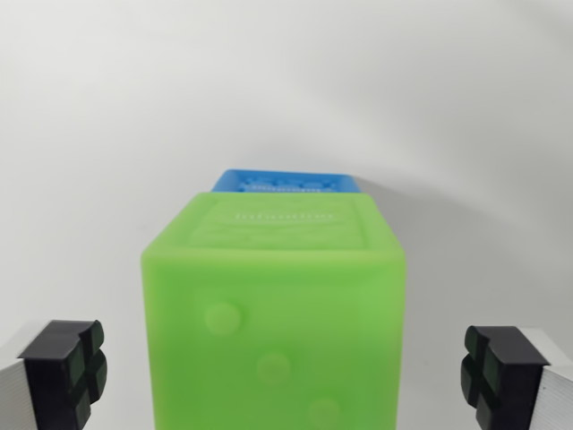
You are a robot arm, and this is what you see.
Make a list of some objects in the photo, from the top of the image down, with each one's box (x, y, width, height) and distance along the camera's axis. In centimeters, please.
blue block: [212, 169, 149, 24], 17.2 cm
green block: [142, 193, 264, 237], 9.3 cm

